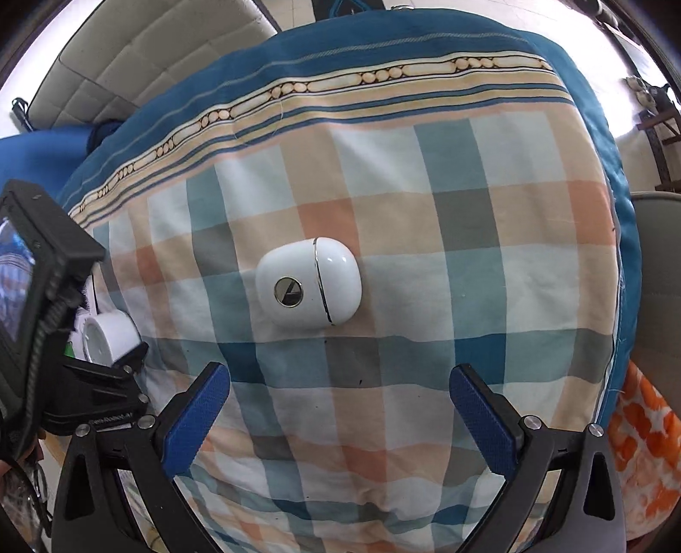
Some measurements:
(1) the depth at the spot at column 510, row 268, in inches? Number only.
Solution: 4.1
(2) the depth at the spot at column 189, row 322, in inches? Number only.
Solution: 6.3
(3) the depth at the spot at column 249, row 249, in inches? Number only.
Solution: 5.5
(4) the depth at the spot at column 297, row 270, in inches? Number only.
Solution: 5.0
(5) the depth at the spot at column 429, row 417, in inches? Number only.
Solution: 5.0
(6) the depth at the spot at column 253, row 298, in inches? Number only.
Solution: 5.6
